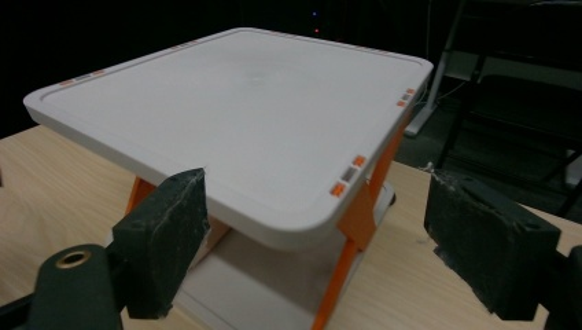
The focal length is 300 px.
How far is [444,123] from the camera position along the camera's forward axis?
1817 millimetres

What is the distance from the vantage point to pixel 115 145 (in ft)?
0.535

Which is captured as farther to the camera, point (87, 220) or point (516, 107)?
point (516, 107)

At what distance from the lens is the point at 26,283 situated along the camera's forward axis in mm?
282

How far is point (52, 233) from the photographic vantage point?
330 millimetres

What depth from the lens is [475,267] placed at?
74 millimetres

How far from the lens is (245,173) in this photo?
0.490ft

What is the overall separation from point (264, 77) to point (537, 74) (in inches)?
69.05

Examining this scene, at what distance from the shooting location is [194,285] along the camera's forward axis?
0.273 meters

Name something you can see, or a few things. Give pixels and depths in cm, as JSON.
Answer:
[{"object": "white top shelf", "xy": [240, 116], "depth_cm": 19.9}]

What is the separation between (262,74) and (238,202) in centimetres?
15.9

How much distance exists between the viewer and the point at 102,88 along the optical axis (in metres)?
0.230

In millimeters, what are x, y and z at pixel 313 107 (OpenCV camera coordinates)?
(16, -40, 210)

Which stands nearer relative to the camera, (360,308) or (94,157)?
(360,308)

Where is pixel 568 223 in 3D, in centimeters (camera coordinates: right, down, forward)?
(33.3, 7.0, 35.4)

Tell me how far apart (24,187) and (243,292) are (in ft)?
1.110

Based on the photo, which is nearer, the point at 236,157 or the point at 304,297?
the point at 236,157

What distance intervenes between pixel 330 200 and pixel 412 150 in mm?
1591
